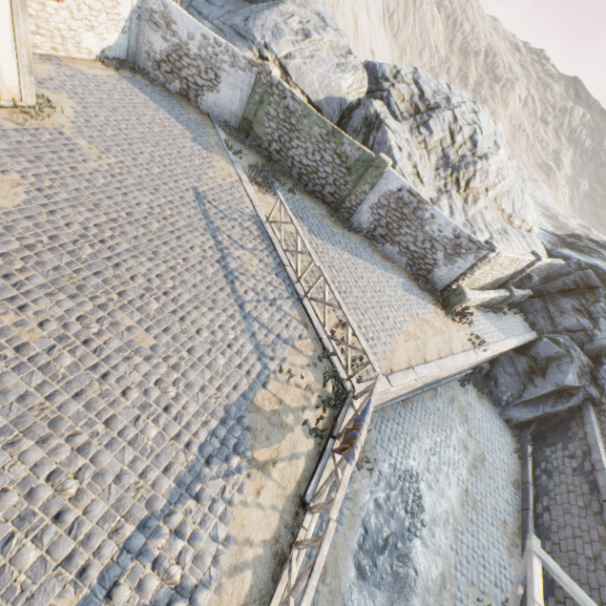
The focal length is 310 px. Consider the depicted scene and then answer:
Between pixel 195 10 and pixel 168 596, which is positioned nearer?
pixel 168 596

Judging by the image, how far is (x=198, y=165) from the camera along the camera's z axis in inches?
457

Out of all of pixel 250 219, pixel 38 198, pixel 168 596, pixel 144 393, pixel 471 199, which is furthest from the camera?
pixel 471 199

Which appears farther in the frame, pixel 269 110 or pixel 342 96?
pixel 342 96

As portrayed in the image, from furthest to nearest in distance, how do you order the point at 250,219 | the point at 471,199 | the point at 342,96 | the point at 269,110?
the point at 471,199
the point at 342,96
the point at 269,110
the point at 250,219

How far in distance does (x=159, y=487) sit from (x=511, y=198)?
27.5 metres

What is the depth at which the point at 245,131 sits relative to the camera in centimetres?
1467

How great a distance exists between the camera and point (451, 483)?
487 inches

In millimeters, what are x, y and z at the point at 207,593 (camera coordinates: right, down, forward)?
(-1418, 4315, 4532)

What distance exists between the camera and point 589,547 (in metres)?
10.8

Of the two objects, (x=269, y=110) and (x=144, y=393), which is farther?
(x=269, y=110)

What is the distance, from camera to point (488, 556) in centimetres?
1109

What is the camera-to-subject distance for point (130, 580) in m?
4.23

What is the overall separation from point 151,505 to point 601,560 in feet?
48.1

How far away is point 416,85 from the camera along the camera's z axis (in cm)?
1983

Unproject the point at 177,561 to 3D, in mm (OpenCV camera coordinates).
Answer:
(-1880, 3893, 4588)

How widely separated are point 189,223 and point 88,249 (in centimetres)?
294

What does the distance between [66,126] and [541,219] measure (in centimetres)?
9039

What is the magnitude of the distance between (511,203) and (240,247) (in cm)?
2238

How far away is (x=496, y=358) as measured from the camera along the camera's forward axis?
18425 mm

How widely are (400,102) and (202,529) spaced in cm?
2205

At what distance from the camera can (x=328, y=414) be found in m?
7.52

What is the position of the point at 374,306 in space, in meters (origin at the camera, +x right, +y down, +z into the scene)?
(2.69, 0.15, 11.48)
